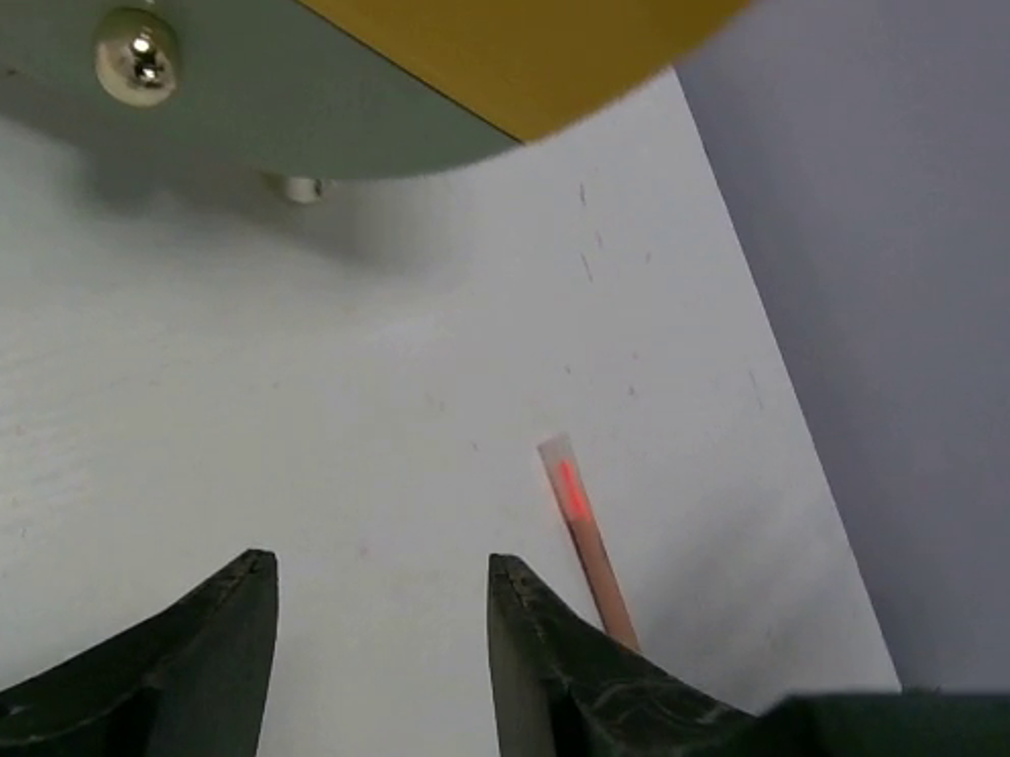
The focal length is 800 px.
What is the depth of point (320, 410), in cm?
29.5
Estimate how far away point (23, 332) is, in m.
0.23
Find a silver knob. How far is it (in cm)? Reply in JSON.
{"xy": [135, 49], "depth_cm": 19.9}
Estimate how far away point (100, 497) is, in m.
0.24
